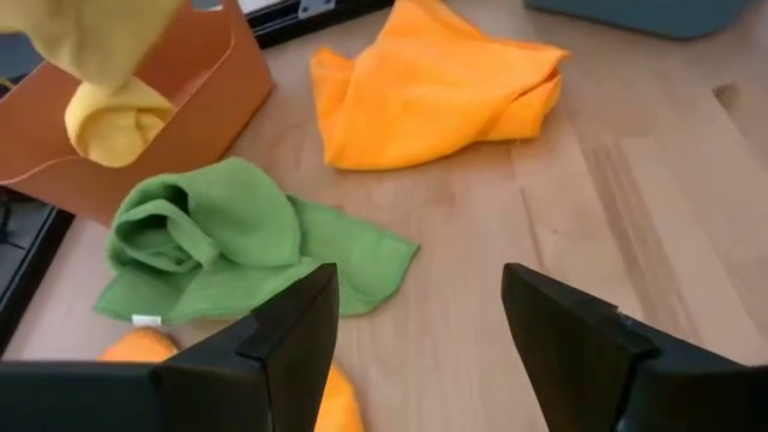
Prompt: Find the left/right offset of the orange towel at <145, 347> relative to the tips of the gripper. Answer in m. No need to be exact.
Response: 0.20 meters left

Prompt: on the wrist cam picture how far up or down is the cloth at <447, 88> from where the fingers aim
Answer in m. No need to be exact.
Response: 0.05 meters up

Prompt: Left/right offset of the cloth at <447, 88> with respect to the end effector? Answer in m. No need to be exact.
Response: 0.04 meters right

Prompt: Teleop check — nudging the hand 0.4 meters forward, would it still be short of the yellow towel at <91, 35>? True or false?
Response: false

